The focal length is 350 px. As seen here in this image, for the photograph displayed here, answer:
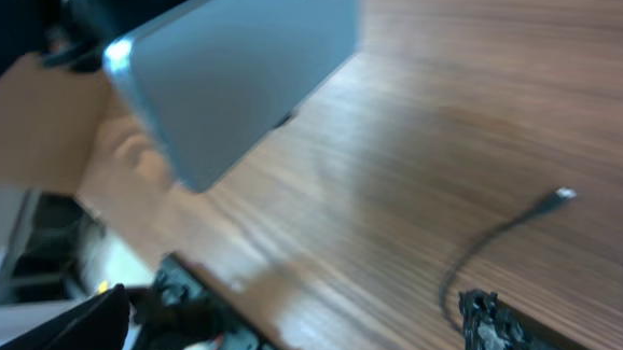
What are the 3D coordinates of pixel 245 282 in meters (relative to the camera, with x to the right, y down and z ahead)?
(-0.098, 0.159, 0.510)

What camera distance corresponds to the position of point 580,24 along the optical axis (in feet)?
1.134

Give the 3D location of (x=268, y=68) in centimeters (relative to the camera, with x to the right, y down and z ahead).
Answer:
(-2.0, -5.0, 16.4)

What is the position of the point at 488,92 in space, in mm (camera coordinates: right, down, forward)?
(188, -88, 378)

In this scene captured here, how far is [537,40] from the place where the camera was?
14.24 inches

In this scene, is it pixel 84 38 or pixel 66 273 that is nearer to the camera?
pixel 84 38

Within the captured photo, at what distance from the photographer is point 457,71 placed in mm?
398

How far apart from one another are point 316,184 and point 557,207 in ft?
0.863

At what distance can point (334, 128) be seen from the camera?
18.49 inches

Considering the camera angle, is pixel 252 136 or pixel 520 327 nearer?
pixel 520 327

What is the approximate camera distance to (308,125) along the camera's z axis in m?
0.491

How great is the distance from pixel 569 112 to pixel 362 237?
243 mm

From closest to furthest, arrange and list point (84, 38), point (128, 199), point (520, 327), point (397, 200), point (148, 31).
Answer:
1. point (520, 327)
2. point (148, 31)
3. point (84, 38)
4. point (397, 200)
5. point (128, 199)

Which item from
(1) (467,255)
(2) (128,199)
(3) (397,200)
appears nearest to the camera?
(1) (467,255)

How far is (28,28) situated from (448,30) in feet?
1.299

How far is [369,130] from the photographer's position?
44.3 cm

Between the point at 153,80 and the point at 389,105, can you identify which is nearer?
the point at 153,80

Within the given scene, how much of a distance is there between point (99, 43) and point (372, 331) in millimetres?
383

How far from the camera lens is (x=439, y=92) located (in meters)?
0.405

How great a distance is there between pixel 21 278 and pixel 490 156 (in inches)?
108.73

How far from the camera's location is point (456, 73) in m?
0.398

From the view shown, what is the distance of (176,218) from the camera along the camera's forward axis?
609 mm

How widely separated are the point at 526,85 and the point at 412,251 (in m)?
0.207
